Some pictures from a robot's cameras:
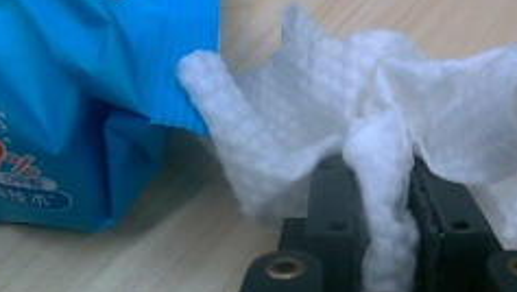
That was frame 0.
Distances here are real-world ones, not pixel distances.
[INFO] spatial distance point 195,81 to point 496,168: 5.9 cm.
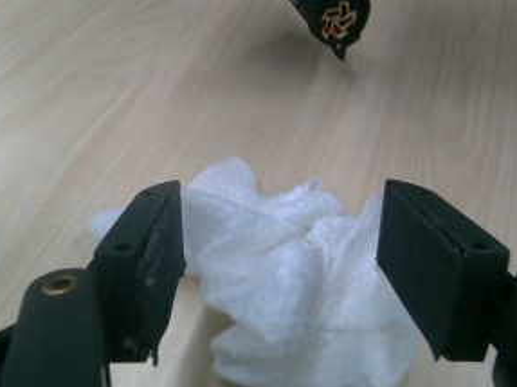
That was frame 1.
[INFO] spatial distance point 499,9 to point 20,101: 30.0 cm.
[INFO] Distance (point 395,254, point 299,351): 3.6 cm.
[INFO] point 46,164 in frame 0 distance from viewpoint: 9.2 cm.
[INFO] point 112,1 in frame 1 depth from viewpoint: 23.3 cm.
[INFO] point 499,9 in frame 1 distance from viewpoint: 26.6 cm.
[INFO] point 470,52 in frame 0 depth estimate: 16.9 cm.
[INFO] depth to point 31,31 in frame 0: 9.1 cm.
